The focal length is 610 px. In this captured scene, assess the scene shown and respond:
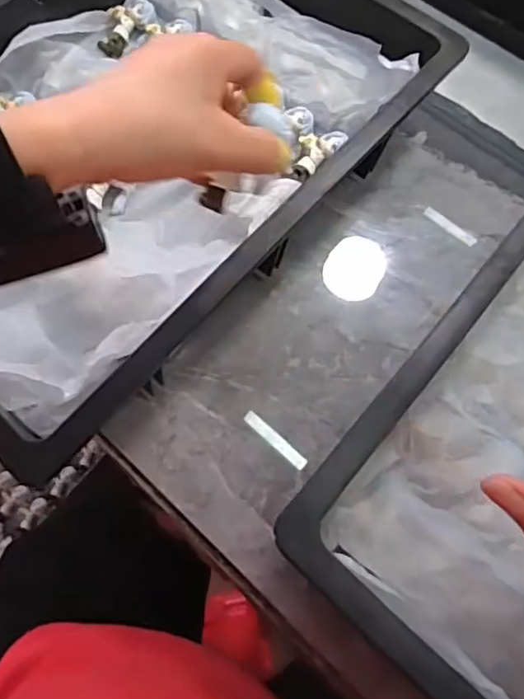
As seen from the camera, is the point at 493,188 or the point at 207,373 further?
the point at 493,188

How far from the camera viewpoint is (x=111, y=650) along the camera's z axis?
1.446ft

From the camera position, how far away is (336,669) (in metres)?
0.413

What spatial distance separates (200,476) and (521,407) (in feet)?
0.728

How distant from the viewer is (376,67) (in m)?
0.493

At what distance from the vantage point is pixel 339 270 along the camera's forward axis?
48.9cm

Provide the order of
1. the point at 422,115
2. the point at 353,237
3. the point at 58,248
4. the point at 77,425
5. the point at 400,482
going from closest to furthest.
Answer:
the point at 58,248
the point at 77,425
the point at 400,482
the point at 353,237
the point at 422,115

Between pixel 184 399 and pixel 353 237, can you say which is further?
pixel 353 237

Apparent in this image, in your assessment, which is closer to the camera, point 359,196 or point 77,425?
point 77,425

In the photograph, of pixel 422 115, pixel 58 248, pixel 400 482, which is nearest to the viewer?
pixel 58 248

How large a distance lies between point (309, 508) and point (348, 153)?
0.762 feet

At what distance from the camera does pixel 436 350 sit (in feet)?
1.261

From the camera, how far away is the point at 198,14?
513 millimetres

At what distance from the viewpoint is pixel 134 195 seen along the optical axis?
1.544 feet

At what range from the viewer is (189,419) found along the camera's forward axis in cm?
43.7

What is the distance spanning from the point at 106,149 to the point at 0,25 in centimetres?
30.1

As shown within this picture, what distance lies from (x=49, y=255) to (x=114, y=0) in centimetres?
35.7

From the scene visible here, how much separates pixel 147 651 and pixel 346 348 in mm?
254

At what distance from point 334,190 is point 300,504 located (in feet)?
0.883

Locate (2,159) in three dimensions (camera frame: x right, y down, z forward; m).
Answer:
(-0.093, -0.068, 0.203)

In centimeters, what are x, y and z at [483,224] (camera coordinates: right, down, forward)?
(18.0, -10.5, 50.9)

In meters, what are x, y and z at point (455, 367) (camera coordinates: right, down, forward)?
(0.131, 0.009, 0.439)

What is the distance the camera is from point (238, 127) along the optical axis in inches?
10.12
